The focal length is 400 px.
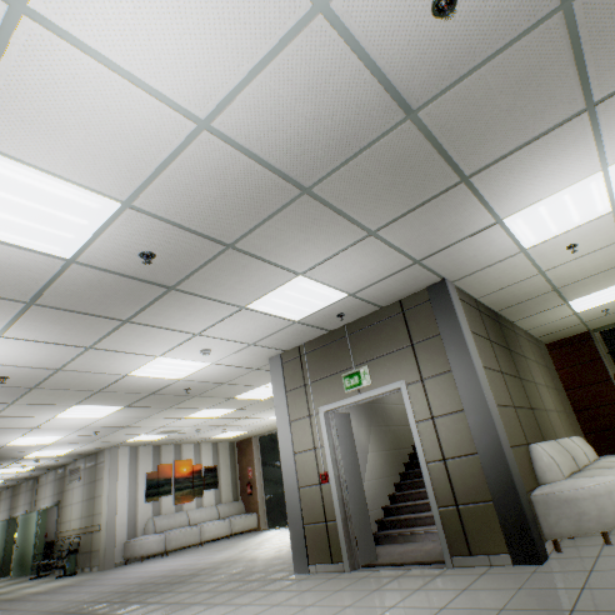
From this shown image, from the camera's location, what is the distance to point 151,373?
6955mm

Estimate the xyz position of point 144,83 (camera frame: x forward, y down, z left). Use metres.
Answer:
(2.29, -1.28, 0.92)

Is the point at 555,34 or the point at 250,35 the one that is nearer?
the point at 250,35

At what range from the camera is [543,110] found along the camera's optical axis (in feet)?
9.40

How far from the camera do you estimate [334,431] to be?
6.12 metres

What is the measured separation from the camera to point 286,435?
6.56 metres

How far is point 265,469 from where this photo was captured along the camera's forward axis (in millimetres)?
15408

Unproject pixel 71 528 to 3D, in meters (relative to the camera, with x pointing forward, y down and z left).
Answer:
(13.50, 7.16, 7.63)

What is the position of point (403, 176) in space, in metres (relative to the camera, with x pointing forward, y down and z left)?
(3.31, -1.10, -0.81)

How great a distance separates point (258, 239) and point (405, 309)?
2.67 metres

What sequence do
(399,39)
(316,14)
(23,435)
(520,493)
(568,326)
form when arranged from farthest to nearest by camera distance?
(23,435), (568,326), (520,493), (399,39), (316,14)

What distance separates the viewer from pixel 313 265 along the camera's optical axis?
4446mm

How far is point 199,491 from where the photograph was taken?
14.5 m

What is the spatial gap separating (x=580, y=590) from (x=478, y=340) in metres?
2.93

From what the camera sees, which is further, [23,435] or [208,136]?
[23,435]

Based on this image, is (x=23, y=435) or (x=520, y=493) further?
(x=23, y=435)

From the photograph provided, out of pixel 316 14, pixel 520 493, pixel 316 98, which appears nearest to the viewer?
pixel 316 14

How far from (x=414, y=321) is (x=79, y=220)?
4.09m

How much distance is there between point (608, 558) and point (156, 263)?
517 centimetres

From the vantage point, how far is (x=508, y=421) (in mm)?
5022

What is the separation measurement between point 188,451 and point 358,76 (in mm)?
14830

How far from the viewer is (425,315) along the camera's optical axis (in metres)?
5.40

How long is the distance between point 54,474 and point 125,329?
13.7 m
